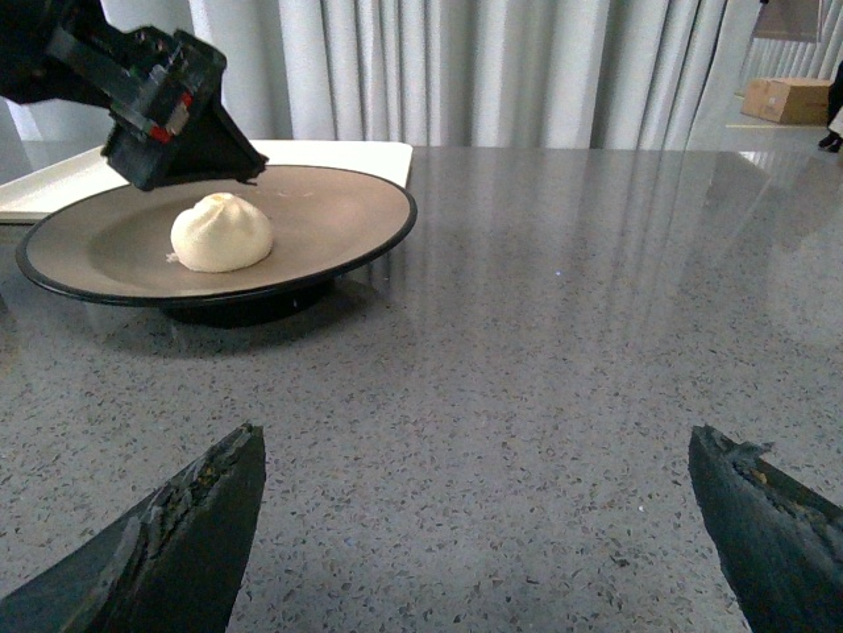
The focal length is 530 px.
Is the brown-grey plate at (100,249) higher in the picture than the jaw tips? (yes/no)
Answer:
yes
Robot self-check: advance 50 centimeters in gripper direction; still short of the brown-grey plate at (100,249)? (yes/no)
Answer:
no
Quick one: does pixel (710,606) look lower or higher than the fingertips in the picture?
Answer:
lower
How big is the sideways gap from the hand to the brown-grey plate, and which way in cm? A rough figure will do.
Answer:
left 21 centimeters
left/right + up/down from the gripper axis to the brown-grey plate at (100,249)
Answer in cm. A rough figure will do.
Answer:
left 21 centimeters, down 5 centimeters
